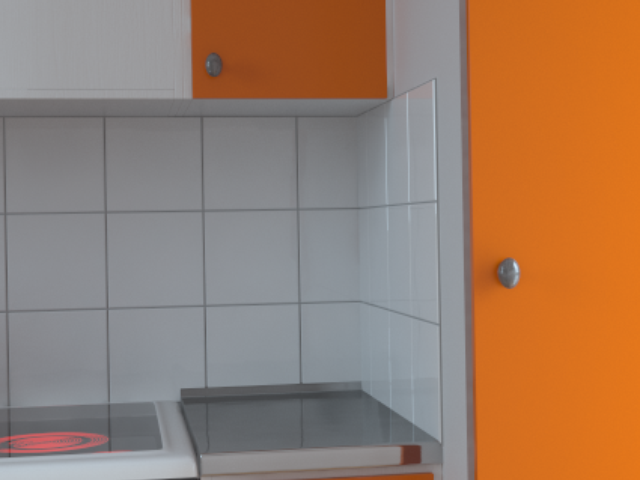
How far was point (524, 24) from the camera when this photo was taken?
1.76 metres

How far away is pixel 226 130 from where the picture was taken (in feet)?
8.64

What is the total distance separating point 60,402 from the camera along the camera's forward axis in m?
2.59

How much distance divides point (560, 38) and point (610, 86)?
0.30ft

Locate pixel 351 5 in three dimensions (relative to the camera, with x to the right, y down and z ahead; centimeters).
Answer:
(6, -41, 230)

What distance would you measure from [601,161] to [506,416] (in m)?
0.36

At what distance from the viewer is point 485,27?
1756mm

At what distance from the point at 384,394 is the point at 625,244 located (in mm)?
775

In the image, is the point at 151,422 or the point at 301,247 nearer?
the point at 151,422

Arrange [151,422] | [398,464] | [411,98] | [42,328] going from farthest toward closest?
[42,328], [151,422], [411,98], [398,464]

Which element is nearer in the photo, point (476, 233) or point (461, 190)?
point (476, 233)

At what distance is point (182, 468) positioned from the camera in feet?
6.43

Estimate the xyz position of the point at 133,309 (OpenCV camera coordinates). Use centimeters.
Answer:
(-36, 13, 261)

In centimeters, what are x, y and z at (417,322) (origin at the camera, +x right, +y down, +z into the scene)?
(16, 13, 215)

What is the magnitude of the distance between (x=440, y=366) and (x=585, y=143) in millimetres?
437

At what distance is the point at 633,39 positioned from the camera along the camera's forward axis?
177cm

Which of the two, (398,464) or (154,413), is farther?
(154,413)

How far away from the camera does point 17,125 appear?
258 cm

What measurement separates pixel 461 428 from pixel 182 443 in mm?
455

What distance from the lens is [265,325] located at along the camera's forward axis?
265 cm

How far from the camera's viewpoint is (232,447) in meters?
2.01

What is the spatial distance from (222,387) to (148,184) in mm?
423

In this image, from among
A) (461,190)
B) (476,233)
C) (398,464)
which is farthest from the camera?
(398,464)
